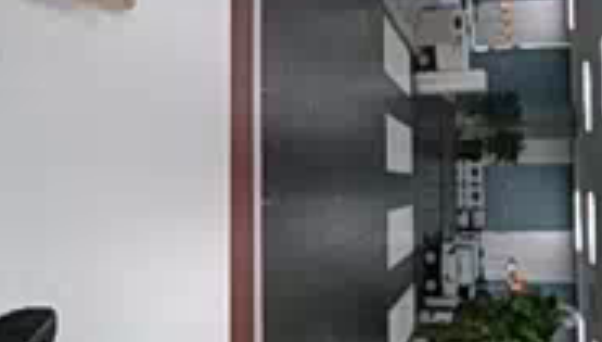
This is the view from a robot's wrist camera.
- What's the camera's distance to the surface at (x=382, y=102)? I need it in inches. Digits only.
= 258.9
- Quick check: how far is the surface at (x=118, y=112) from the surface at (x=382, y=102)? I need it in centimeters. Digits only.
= 621.5
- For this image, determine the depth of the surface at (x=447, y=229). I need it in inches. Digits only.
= 387.7
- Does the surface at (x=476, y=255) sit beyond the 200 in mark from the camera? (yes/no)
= yes
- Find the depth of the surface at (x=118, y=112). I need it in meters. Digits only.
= 0.453
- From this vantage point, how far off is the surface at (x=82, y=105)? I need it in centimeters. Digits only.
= 41.5
